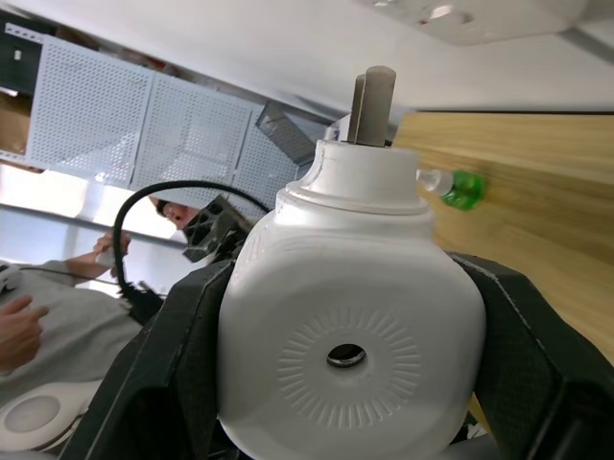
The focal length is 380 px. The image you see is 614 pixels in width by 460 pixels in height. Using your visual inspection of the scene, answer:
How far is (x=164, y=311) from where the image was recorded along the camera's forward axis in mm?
71

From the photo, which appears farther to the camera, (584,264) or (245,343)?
(584,264)

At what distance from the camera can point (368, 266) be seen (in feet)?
0.233

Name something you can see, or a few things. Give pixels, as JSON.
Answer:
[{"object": "person", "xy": [24, 331]}]

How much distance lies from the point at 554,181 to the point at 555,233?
0.168 ft

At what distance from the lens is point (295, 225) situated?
0.263 feet

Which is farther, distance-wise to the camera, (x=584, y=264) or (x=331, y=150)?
(x=584, y=264)

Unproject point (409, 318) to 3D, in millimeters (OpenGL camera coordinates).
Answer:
(20, -18, -74)

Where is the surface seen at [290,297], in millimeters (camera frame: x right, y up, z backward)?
(-3, -13, -71)

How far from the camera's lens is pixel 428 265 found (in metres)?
0.073

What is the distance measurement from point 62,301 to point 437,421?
1.008 m

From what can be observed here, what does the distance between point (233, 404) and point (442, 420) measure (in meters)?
0.045

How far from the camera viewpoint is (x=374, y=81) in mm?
81

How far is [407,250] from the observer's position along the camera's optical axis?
0.073 meters

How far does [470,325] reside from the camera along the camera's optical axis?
0.075 metres

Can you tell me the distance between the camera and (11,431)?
30.9cm

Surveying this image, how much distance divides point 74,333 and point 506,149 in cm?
91.2
